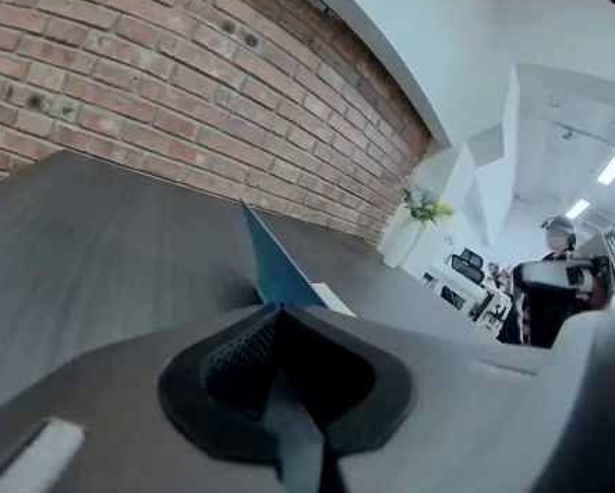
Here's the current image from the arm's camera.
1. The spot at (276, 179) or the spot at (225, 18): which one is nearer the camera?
the spot at (225, 18)
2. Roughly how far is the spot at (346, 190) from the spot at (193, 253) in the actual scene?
roughly 27.6 inches
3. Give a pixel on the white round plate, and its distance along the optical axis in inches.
This photo doesn't show any white round plate.
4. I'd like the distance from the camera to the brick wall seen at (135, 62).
roughly 10.3 inches
